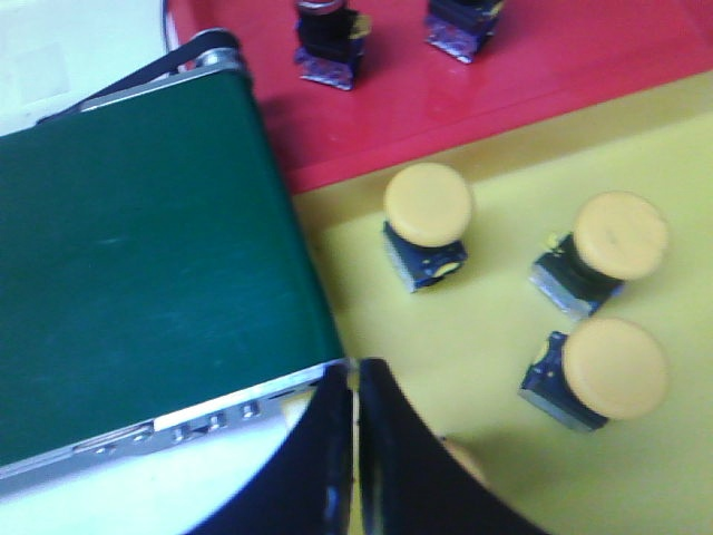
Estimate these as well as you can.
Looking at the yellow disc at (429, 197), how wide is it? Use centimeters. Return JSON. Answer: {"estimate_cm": 3.6}
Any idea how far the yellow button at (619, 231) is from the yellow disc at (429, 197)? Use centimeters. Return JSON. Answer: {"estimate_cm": 7.7}
